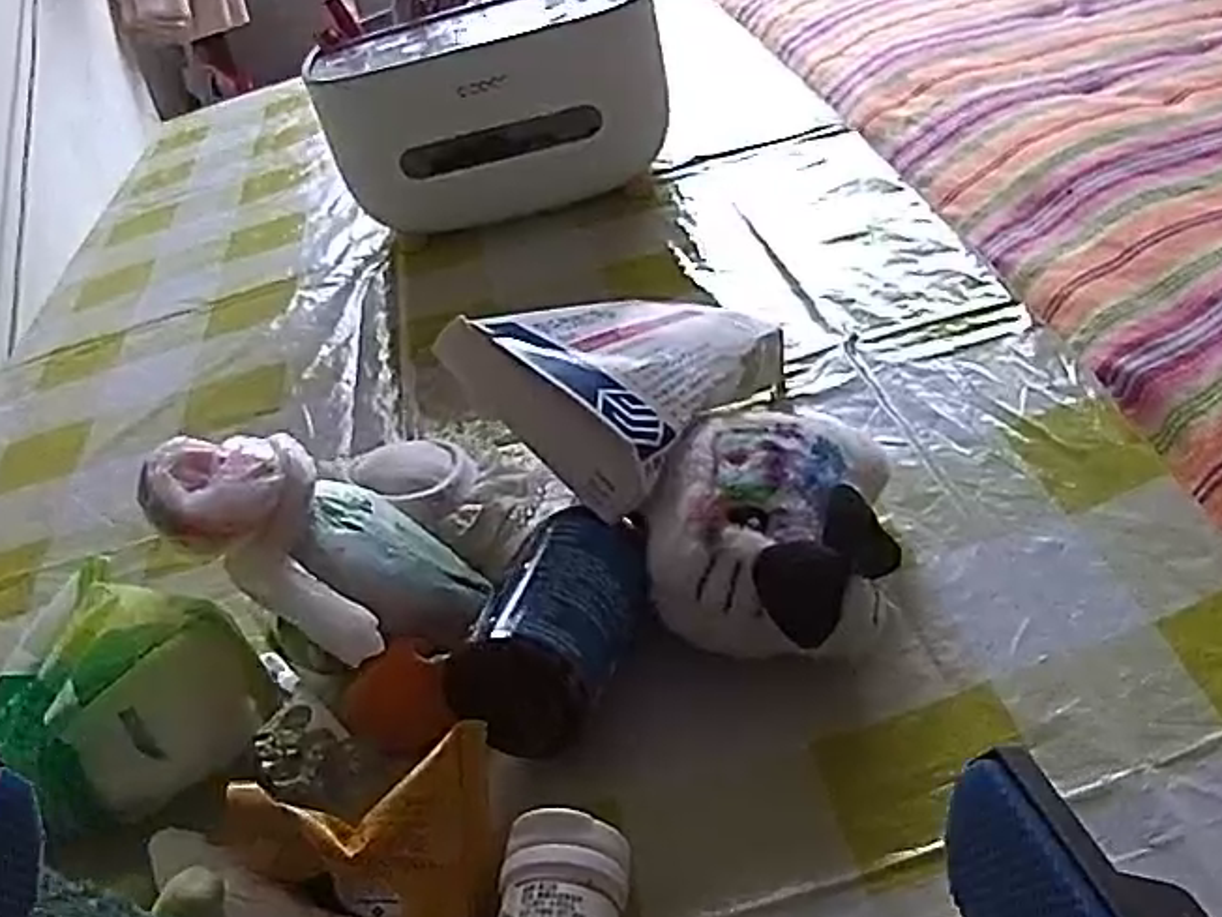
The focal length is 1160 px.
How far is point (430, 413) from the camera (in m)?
0.51
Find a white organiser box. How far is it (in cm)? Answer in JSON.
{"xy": [493, 111], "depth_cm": 60.1}
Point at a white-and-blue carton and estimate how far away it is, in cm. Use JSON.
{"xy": [606, 374], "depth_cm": 35.7}
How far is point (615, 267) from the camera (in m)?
0.58
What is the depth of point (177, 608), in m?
0.33
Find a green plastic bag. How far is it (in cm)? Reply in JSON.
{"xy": [109, 692], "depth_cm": 31.7}
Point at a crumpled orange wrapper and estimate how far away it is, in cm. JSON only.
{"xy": [409, 842], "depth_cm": 27.5}
